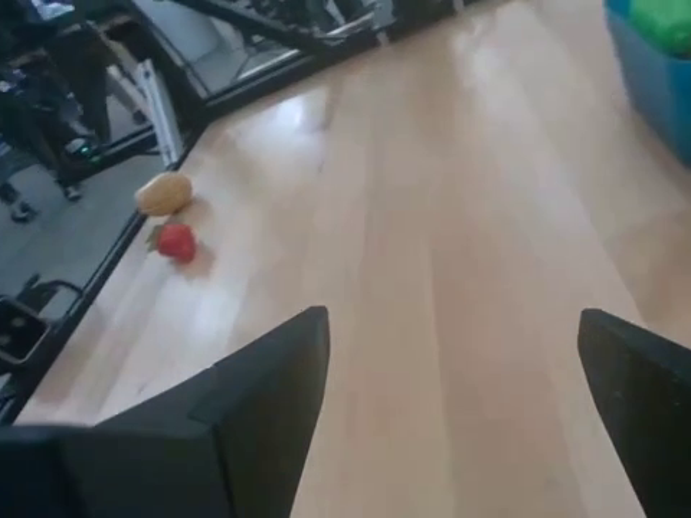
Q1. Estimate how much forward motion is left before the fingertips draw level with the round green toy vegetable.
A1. 7.6 inches

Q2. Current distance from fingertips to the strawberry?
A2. 14.5 inches

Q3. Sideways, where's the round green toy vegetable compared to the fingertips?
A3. 5.1 inches to the right

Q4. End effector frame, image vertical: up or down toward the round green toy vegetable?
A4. Up

